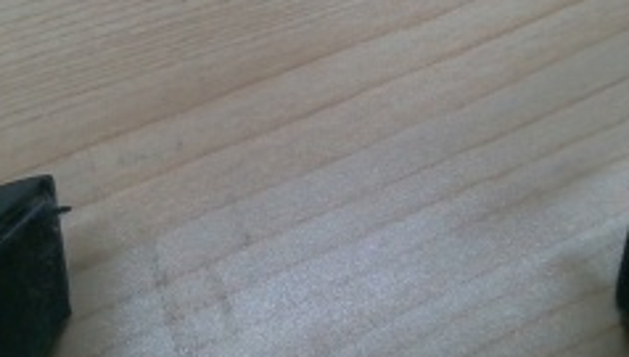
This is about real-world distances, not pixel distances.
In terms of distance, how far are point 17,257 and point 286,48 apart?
0.069m

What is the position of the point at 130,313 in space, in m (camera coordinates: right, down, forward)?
(-0.031, 0.022, 0.094)

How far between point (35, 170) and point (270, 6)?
0.194 feet

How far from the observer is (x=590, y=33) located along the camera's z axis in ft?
0.406

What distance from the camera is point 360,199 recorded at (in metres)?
0.105

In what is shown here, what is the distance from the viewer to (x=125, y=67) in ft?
0.378

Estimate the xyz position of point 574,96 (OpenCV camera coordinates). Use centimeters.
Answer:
(5.1, -1.6, 11.7)

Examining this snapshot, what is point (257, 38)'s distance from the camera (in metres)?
0.120

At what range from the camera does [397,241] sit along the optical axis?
10.2 centimetres

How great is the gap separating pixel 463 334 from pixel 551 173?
0.035 meters

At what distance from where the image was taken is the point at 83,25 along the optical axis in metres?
0.119

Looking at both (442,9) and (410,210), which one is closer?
(410,210)

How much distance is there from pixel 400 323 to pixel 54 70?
0.084 metres

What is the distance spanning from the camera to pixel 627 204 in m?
0.107

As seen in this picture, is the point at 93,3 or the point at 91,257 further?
the point at 93,3

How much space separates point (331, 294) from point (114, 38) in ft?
0.229

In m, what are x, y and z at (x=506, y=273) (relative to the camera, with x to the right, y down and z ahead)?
(0.032, 0.016, 0.100)

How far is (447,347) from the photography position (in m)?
0.095

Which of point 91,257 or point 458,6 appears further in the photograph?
point 458,6

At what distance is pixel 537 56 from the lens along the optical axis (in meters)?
0.120
